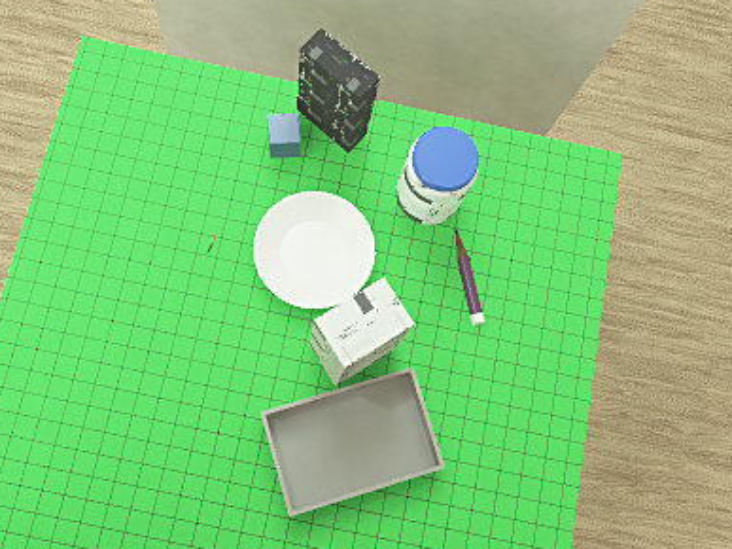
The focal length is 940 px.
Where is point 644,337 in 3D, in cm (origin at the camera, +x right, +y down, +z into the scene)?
(63.0, 14.3, 216.1)

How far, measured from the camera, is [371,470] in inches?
45.38

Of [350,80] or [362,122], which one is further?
[362,122]

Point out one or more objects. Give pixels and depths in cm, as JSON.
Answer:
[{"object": "tray", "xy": [350, 442], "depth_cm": 115.8}, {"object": "marker", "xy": [468, 283], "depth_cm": 120.6}, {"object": "plate", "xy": [314, 250], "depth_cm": 120.9}, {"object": "block", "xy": [282, 135], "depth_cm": 119.0}]

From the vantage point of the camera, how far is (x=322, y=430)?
1.158 m

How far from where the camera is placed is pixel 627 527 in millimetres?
2058

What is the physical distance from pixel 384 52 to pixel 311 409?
76.3 centimetres

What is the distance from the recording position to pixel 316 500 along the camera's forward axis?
1.138 m

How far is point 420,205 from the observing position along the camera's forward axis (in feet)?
3.829

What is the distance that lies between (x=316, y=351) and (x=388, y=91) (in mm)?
812

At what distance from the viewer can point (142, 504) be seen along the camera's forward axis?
112.1 centimetres

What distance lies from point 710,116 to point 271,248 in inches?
59.40

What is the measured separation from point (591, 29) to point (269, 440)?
82.2 cm

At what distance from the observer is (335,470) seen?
1.149m

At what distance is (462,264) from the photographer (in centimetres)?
121.1

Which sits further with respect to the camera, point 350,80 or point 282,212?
point 282,212

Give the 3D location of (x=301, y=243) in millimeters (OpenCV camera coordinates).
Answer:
(-83, -40, 1210)
